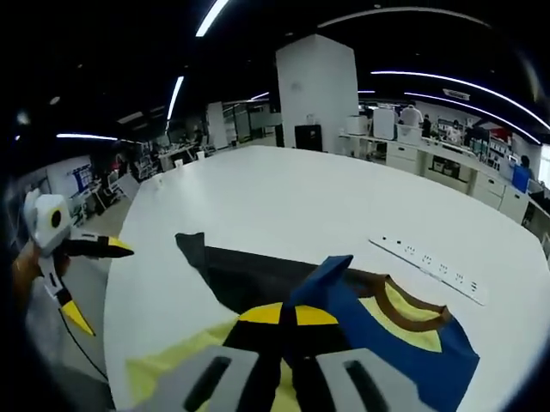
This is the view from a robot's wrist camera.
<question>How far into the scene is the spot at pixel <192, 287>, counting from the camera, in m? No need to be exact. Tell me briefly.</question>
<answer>Looking through the camera, the spot at pixel <192, 287> is about 0.27 meters away.</answer>
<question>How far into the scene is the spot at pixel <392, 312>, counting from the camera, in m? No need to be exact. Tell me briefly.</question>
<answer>Looking through the camera, the spot at pixel <392, 312> is about 0.20 meters away.</answer>
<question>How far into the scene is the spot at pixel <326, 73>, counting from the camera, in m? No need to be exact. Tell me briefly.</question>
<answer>Looking through the camera, the spot at pixel <326, 73> is about 2.09 meters away.</answer>
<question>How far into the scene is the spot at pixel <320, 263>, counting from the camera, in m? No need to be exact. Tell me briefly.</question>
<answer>Looking through the camera, the spot at pixel <320, 263> is about 0.31 meters away.</answer>
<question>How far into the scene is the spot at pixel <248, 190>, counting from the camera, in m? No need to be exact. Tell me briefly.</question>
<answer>Looking through the camera, the spot at pixel <248, 190> is about 0.63 meters away.</answer>
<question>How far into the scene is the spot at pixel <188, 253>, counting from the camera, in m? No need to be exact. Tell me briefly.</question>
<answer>Looking through the camera, the spot at pixel <188, 253> is about 0.35 meters away.</answer>
